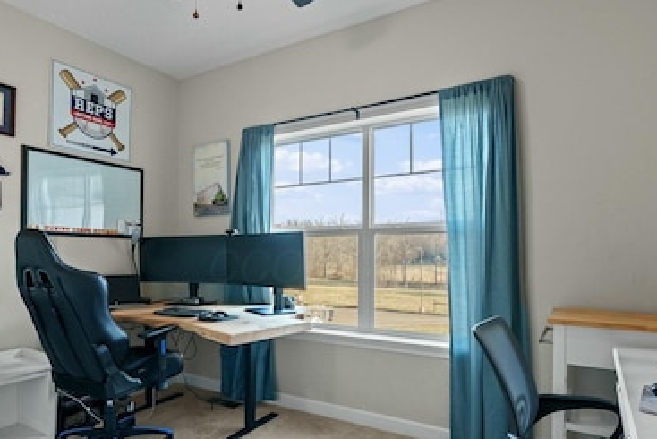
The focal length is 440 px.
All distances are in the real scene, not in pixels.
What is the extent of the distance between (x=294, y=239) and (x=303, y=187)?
601 mm

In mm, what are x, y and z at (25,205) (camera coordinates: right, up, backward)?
(-2005, 76, -2887)

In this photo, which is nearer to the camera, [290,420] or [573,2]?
[573,2]

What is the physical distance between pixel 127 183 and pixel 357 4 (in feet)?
7.16

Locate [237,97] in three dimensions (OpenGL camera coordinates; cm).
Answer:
(-74, 96, -365)

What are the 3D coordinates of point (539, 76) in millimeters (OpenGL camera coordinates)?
(1144, 757, -2482)

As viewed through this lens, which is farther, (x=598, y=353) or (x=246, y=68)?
(x=246, y=68)

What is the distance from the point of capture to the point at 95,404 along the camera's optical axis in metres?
2.72

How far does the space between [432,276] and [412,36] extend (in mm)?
1519

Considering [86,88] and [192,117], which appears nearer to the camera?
[86,88]

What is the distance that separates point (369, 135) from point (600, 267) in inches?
64.2

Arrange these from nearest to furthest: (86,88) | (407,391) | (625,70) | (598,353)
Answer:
(598,353), (625,70), (407,391), (86,88)

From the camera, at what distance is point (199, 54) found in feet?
11.7

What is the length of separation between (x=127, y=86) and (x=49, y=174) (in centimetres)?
100

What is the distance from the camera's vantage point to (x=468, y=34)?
2.72 m

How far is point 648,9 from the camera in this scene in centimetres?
226

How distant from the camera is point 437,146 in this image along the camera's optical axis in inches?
113

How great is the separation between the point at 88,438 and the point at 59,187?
1.74 m

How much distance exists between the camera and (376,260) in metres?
3.00

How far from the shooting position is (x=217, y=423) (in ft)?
9.21

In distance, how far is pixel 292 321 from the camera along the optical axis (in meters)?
2.64

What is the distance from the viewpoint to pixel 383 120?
304 centimetres

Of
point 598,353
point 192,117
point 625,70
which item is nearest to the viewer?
point 598,353
